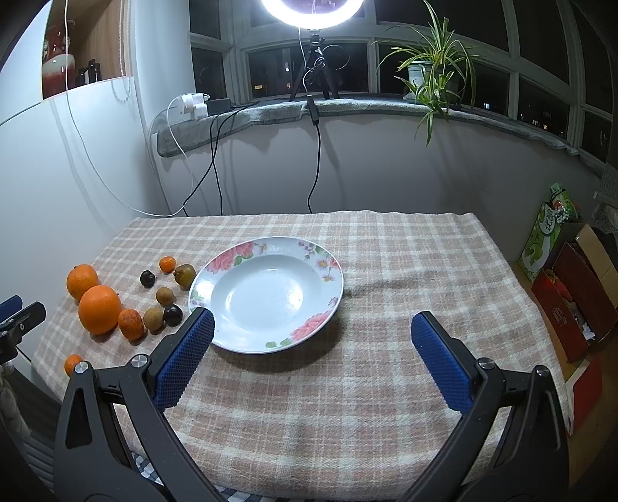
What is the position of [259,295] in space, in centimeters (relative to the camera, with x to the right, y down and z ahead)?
(-6.2, 6.2, 28.0)

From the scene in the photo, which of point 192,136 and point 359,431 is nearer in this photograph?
point 359,431

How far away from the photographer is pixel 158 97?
20.38 inches

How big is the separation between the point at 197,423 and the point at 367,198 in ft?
1.830

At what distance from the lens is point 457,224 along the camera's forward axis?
37.9cm

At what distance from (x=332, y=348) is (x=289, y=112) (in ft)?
1.533

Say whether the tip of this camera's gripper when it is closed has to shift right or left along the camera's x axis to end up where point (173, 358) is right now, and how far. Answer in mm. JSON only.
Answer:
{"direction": "left", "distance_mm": 49}

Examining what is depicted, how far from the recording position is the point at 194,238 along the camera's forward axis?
402mm

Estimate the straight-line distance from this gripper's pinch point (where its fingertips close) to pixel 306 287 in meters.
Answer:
0.152

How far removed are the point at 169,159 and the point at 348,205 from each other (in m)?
0.518

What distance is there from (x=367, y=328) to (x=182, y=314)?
21.9cm

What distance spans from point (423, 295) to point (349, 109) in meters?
0.396

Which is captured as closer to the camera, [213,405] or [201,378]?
[213,405]

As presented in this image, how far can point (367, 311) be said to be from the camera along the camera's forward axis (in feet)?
0.835

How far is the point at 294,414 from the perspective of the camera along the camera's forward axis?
0.545 ft

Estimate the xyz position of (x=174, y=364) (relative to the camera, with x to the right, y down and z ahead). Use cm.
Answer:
(-4.8, 4.2, 6.6)

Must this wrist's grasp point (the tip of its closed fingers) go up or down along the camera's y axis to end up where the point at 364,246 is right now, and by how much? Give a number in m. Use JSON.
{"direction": "up", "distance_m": 0.033}

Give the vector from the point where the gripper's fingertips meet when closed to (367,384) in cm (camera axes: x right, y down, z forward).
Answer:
(5.0, 9.1, 5.6)

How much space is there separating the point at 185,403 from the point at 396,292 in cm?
26.8

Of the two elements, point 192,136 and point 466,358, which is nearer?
point 466,358

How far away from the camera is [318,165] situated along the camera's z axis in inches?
21.20

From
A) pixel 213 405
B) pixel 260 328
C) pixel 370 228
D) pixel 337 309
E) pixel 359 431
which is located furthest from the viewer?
pixel 370 228

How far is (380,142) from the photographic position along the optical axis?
1.583ft

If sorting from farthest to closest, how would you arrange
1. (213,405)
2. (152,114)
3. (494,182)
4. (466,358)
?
1. (152,114)
2. (494,182)
3. (213,405)
4. (466,358)

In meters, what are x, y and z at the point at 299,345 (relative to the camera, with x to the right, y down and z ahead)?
(-0.011, 0.103, 0.226)

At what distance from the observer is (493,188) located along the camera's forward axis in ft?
1.602

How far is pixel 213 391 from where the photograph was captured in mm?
183
